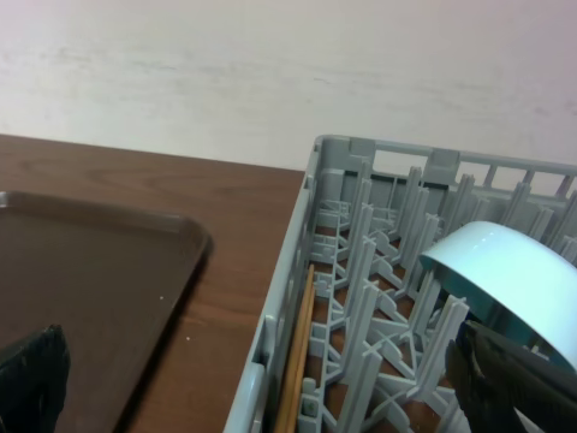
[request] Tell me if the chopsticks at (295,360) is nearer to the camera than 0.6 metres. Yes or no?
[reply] Yes.
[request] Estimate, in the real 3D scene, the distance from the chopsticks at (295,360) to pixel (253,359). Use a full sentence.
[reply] The vector from the chopsticks at (295,360) to pixel (253,359) has a length of 0.105 metres.
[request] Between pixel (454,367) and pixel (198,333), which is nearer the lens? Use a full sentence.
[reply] Of pixel (198,333) and pixel (454,367), the lower depth value goes to pixel (454,367).
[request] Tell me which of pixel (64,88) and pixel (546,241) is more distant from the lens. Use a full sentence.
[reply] Out of pixel (64,88) and pixel (546,241), the one further from the camera is pixel (64,88).
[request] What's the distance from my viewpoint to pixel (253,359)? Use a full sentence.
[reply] The range from the camera to pixel (253,359) is 0.179 metres.
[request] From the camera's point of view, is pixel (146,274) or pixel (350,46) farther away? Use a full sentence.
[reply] Checking pixel (350,46) against pixel (146,274), the farther from the camera turns out to be pixel (350,46).
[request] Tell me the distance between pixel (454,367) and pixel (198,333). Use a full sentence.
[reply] The straight-line distance between pixel (454,367) and pixel (198,333) is 0.251 metres.
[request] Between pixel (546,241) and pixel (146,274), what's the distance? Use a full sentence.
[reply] As the crow flies, pixel (546,241) to pixel (146,274) is 0.425 metres.
